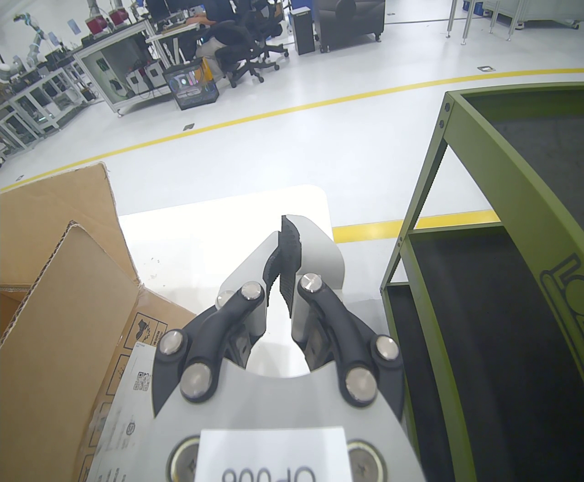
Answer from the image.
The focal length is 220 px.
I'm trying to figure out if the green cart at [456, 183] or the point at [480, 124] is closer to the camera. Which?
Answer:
The point at [480, 124]
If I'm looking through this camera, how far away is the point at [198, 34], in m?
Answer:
Approximately 2.40 m
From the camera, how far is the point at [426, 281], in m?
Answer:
Approximately 0.48 m
